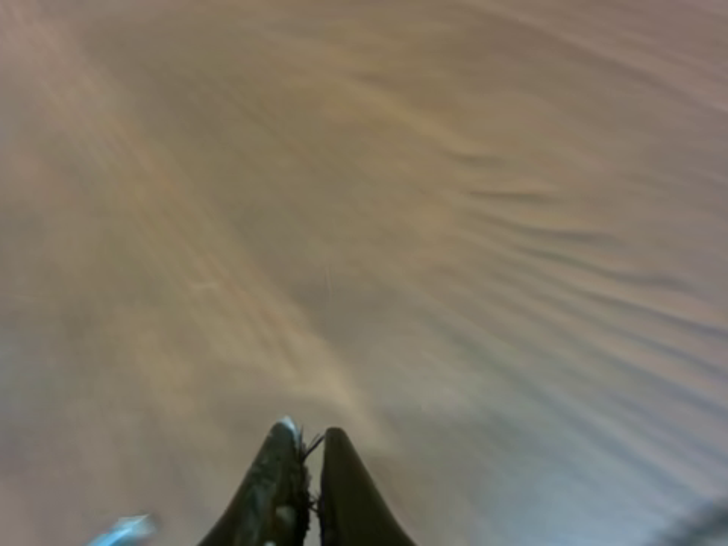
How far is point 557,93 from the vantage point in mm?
254

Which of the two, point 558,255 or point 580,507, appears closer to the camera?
point 580,507

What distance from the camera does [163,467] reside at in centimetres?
18.5

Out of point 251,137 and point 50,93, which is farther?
point 50,93

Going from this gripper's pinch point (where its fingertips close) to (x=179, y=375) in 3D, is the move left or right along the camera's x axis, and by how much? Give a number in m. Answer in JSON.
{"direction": "left", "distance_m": 0.070}

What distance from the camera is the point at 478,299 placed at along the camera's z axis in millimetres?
204

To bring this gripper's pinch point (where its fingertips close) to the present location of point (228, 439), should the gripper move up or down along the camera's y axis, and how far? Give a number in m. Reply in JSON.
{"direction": "down", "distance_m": 0.030}

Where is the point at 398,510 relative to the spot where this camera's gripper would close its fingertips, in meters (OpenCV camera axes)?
(0.020, 0.047, 0.075)

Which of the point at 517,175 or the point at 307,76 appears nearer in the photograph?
the point at 517,175

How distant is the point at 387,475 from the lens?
0.175 meters

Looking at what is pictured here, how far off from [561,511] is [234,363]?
0.130m

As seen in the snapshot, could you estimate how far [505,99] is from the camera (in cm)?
25.6

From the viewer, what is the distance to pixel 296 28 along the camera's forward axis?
1.017 ft

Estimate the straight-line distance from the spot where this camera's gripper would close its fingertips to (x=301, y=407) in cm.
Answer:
9.9

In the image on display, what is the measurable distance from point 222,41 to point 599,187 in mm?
244

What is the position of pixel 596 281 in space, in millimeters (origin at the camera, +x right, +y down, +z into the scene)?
(91, 3, 202)

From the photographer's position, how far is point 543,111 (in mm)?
249

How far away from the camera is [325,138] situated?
259 mm

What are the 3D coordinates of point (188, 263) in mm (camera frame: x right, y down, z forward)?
(-85, -5, 231)

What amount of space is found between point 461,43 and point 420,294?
6.29 inches

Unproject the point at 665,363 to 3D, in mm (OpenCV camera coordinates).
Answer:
(106, 32, 184)

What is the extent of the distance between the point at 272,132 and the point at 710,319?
214 mm

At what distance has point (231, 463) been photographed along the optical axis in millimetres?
183

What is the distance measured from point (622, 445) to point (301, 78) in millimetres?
240

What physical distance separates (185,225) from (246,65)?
0.120 m

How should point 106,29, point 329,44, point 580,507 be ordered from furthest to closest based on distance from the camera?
1. point 106,29
2. point 329,44
3. point 580,507

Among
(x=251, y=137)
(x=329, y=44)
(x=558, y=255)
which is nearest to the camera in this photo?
(x=558, y=255)
